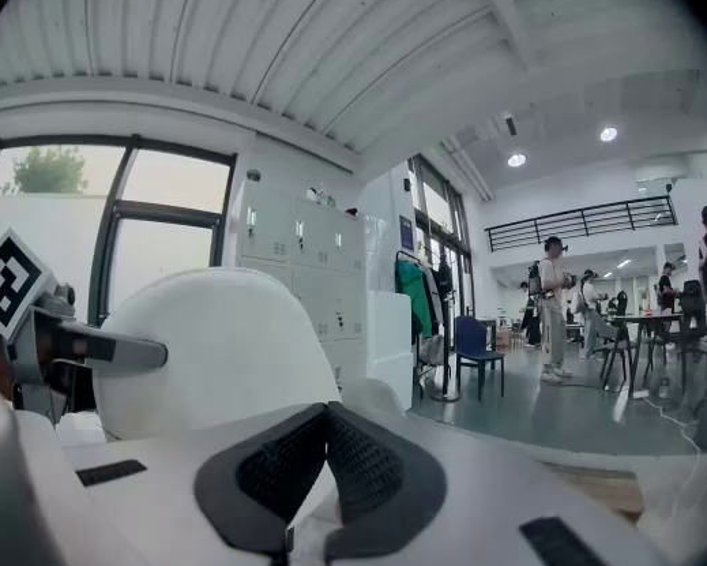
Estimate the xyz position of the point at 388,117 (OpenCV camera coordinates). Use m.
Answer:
(0.374, -1.589, 1.731)

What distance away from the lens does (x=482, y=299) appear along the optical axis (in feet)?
16.05

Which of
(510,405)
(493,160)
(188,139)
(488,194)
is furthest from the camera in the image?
(488,194)

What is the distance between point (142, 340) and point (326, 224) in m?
1.29

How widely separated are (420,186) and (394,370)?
3.72 metres

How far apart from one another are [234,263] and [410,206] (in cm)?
272.1

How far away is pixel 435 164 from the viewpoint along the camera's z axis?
4.57 m

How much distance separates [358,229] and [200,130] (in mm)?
1564

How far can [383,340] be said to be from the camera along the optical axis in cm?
149.0

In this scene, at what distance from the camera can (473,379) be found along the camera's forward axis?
2.33 m

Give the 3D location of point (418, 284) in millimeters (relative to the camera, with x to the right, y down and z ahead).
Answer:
(703, 10, 2197)

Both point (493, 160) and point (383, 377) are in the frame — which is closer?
point (383, 377)

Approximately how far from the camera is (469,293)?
470.5 cm

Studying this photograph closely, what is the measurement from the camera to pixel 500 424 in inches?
48.30

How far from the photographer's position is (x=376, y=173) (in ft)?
7.22

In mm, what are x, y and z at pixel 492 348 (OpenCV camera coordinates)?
(2009, 890, 2619)

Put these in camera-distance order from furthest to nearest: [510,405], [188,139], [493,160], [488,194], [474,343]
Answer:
[488,194] > [493,160] > [474,343] > [510,405] > [188,139]

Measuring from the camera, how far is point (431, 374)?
8.324ft

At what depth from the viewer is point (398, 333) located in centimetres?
161.6

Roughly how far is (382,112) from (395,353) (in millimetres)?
2157

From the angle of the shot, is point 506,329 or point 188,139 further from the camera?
point 506,329

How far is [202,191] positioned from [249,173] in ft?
2.40

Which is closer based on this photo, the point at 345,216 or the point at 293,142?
the point at 345,216
